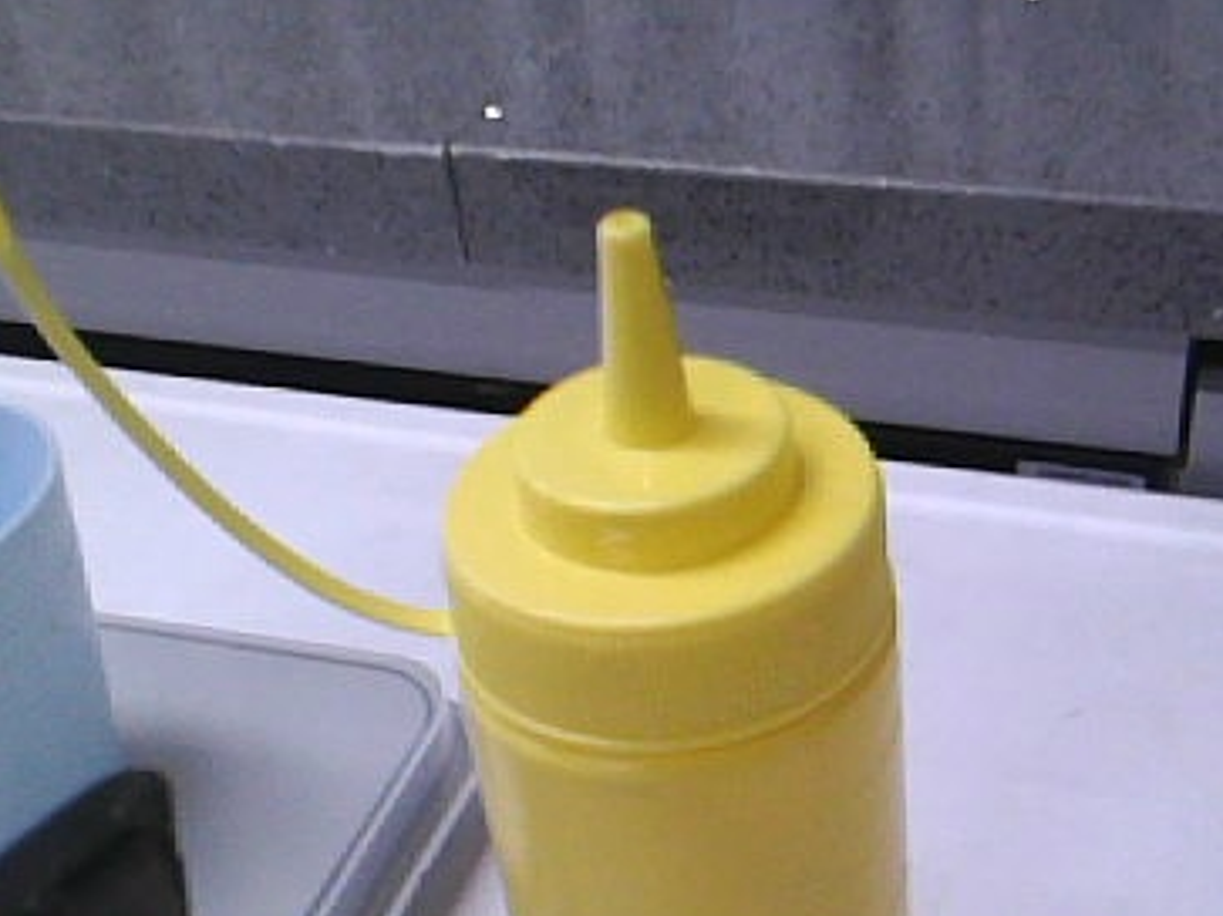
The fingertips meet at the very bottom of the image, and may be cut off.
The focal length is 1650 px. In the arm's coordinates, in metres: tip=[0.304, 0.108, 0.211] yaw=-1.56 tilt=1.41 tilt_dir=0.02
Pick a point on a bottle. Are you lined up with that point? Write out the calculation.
Bottle: at (665, 543)
Where the gripper would land, going straight down: below the image
Error right in the image ≈ -0.015 m
Error up in the image ≈ 0.088 m
Image right, in the arm's axes = (cos(yaw), sin(yaw)) = (cos(-1.56), sin(-1.56)) = (0.011, -1.000)
Image up, in the arm's axes = (-sin(yaw), cos(yaw)) = (1.000, 0.011)
Move = error right * image right + error up * image up = -0.015 * (0.011, -1.000) + 0.088 * (1.000, 0.011) = (0.088, 0.016) m
Target = tip + move = (0.304, 0.108) + (0.088, 0.016) = (0.392, 0.124) m
Length of the move = sqrt(0.088^2 + 0.016^2) = 0.089 m
Lined up (within 0.02 m)? 0.089 >= 0.02, so no
